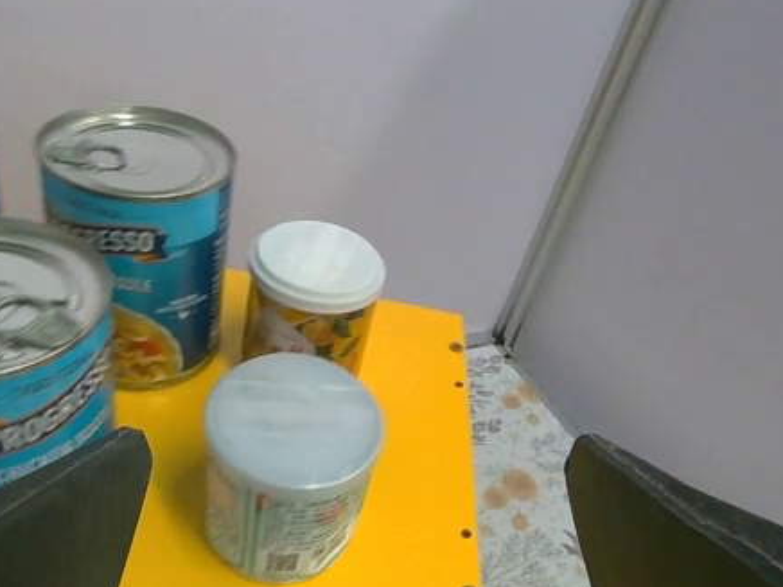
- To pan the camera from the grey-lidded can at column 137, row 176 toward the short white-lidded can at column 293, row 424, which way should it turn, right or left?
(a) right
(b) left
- (a)
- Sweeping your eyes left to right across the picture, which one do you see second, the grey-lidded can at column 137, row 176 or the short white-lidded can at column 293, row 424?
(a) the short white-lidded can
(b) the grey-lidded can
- (a)
